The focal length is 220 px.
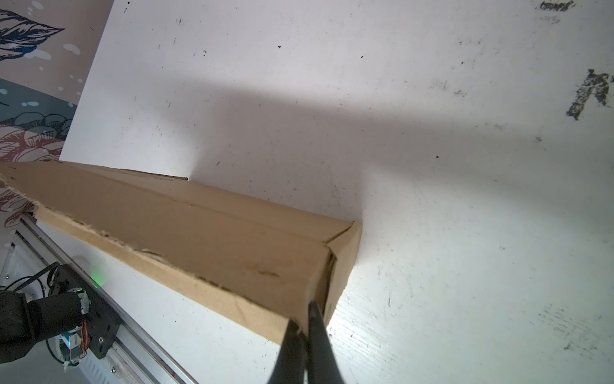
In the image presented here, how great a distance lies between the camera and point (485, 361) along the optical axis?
209 millimetres

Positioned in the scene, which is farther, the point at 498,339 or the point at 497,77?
the point at 497,77

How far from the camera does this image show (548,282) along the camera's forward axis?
7.88 inches

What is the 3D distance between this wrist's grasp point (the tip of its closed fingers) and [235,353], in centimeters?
27.6

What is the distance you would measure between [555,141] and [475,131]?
0.218 ft

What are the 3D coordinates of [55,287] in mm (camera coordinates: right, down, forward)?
(-501, 185, 429)

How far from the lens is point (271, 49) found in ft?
1.08

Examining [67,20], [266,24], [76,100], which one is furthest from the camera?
[76,100]

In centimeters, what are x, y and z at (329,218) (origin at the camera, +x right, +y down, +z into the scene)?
(2.9, 3.4, 26.6)

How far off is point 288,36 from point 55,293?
2.087 feet

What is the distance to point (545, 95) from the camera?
21.6cm

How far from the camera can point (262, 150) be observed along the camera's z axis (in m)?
0.32

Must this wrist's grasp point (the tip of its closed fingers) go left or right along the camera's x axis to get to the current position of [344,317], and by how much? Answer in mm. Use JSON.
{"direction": "right", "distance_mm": 46}

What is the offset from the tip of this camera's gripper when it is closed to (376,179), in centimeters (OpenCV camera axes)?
(8.6, -6.1, 16.6)

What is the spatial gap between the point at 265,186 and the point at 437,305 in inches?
9.60

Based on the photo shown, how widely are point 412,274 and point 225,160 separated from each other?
292mm

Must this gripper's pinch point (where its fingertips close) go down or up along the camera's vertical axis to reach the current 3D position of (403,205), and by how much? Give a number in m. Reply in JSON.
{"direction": "up", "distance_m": 0.032}

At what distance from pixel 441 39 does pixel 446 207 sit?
18.5 cm

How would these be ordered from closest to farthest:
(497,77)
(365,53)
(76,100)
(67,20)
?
(497,77)
(365,53)
(67,20)
(76,100)

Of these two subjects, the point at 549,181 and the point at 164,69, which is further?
the point at 164,69

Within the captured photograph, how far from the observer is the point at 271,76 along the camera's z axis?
325 mm

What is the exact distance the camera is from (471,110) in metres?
0.23

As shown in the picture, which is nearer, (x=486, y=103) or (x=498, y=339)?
(x=498, y=339)

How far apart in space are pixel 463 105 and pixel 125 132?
1.843ft

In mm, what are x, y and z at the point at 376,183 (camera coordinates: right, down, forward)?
(84, -6, 260)

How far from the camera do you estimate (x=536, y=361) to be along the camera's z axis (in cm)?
19.7

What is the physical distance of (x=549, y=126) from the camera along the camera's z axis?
0.21 m
